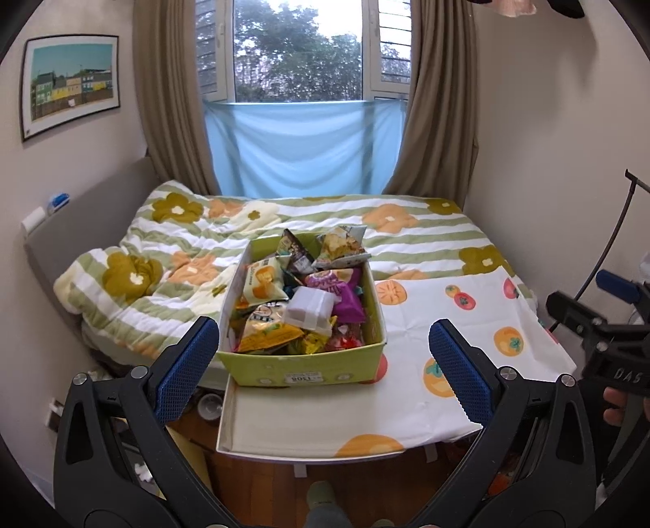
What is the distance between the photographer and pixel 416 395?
1.083ft

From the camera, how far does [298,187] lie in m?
1.58

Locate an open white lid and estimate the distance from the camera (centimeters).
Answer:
(260, 431), 29.1 centimeters

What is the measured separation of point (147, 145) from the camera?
3.922ft

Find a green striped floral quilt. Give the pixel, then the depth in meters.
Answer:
(163, 268), 0.856 meters

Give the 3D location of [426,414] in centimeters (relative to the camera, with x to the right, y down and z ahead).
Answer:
(15.6, 25.1, 29.7)

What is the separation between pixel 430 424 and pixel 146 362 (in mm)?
840

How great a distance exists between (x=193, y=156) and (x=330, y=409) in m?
1.53

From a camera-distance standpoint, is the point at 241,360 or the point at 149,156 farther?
the point at 149,156

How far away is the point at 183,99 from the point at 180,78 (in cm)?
16.1

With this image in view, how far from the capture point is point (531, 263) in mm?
838

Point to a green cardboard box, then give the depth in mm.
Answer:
(301, 368), 322 mm

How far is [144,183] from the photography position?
1.15 metres

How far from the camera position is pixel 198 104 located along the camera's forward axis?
3.987ft

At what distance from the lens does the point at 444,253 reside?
99.1 cm

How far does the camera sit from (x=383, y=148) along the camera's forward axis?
1.53 meters

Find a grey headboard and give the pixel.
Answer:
(81, 228)

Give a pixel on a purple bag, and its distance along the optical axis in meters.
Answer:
(343, 291), 0.424 meters

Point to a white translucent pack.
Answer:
(311,307)

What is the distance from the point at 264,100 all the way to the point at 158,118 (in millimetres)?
715

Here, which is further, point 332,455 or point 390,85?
point 390,85

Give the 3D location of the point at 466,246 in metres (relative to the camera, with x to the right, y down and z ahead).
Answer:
(0.656, -0.015, 1.016)

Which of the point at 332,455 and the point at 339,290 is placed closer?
the point at 332,455
